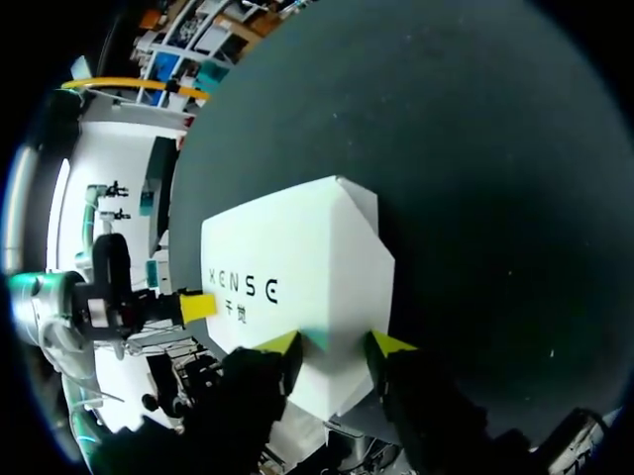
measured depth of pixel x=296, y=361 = 9.3 centimetres
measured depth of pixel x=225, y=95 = 32.4 centimetres
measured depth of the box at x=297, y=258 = 10.5 centimetres
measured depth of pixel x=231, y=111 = 28.2 centimetres
